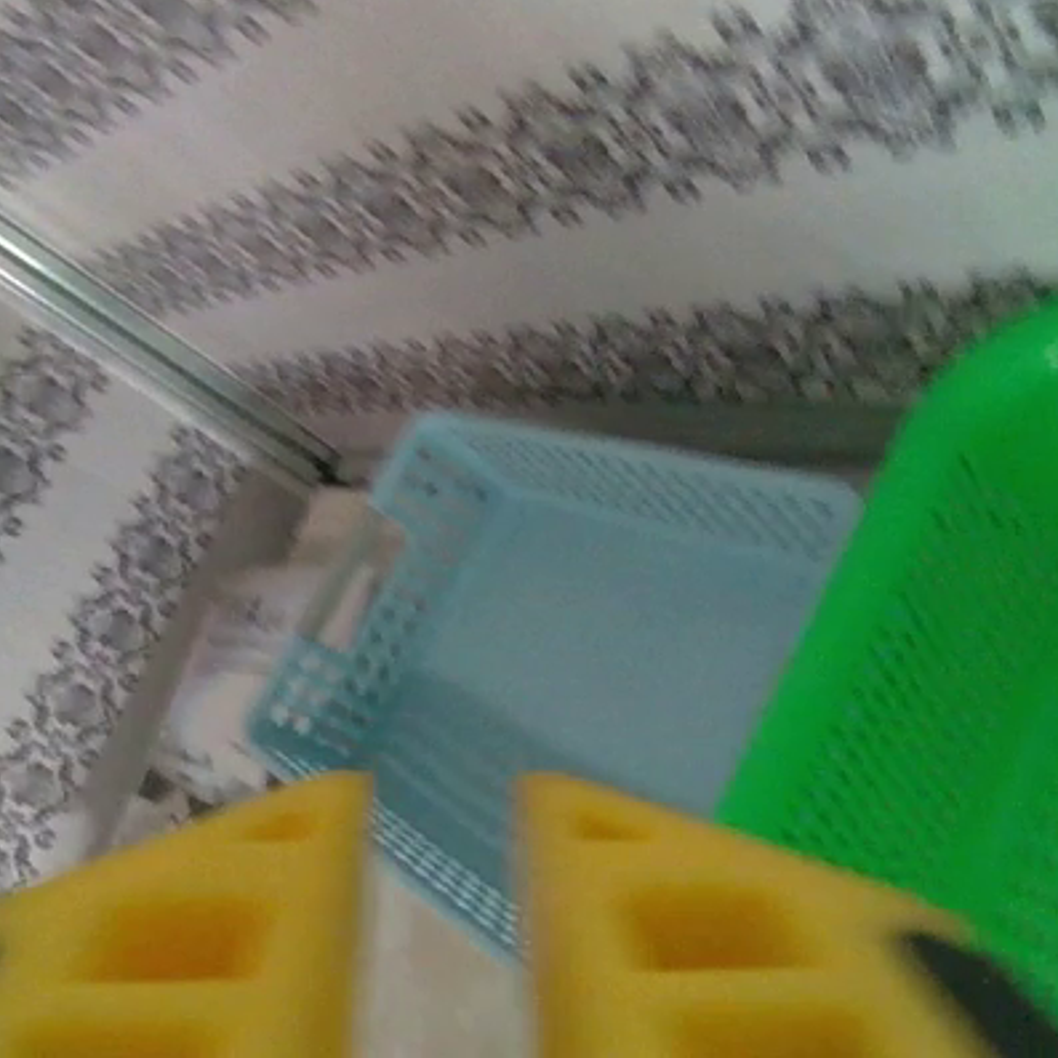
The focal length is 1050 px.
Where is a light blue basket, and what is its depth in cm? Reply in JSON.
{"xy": [592, 603], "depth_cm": 54.4}
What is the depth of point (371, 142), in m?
0.447
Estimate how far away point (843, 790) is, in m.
0.339
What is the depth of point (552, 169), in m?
0.412
